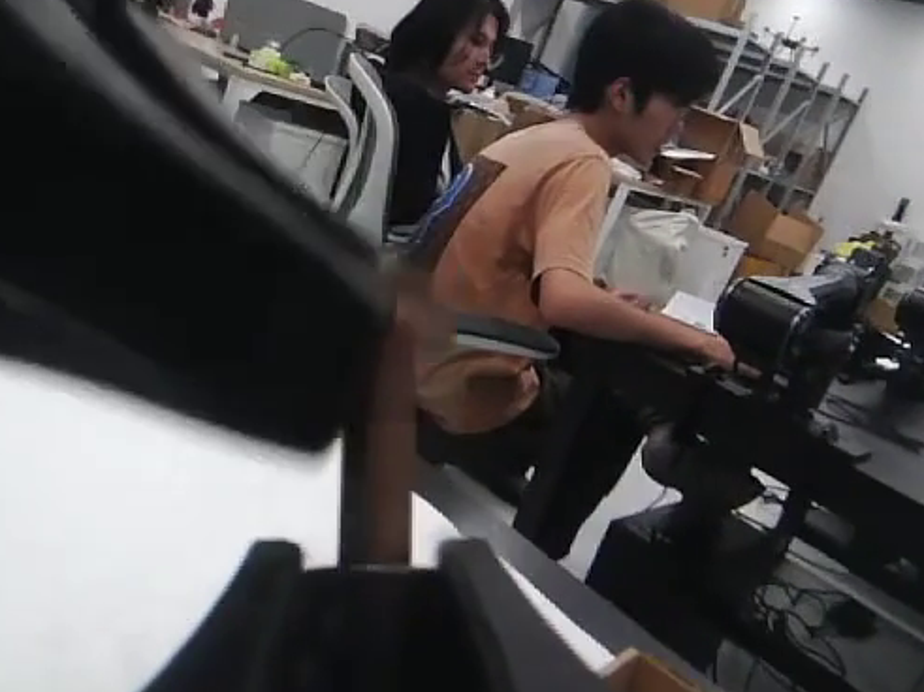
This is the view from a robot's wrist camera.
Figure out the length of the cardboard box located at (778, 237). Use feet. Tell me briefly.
1.8 ft.
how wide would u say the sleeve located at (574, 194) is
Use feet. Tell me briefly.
The sleeve located at (574, 194): about 0.4 ft.
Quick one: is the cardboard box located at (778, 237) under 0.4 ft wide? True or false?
false
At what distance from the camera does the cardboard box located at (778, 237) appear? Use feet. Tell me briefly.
Maybe 18.4 ft.
